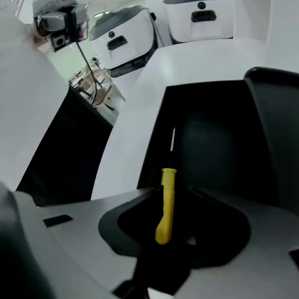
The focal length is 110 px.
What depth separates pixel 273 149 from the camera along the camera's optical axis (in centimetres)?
4.7

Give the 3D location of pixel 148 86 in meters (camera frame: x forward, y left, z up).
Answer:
(0.252, 0.008, 0.162)

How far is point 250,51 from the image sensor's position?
0.152 metres

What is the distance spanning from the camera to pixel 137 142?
0.192m

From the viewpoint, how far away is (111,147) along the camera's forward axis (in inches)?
8.53

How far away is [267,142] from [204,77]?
21.2 centimetres

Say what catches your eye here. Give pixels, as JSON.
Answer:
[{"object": "screwdriver", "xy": [166, 205]}]

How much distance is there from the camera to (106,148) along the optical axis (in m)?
0.221

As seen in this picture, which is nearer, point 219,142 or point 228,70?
point 219,142

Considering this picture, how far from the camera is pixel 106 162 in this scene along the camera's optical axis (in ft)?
0.680

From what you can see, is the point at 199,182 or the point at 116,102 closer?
the point at 199,182

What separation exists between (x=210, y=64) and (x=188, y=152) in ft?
0.810

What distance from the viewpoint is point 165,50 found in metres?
0.340

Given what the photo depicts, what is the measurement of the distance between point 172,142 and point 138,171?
2.69 inches

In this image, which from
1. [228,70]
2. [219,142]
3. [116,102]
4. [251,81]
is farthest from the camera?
[116,102]

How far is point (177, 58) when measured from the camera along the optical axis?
266mm

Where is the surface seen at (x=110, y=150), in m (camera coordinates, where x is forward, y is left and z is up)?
(0.215, 0.077, -0.002)

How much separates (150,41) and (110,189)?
97.6cm
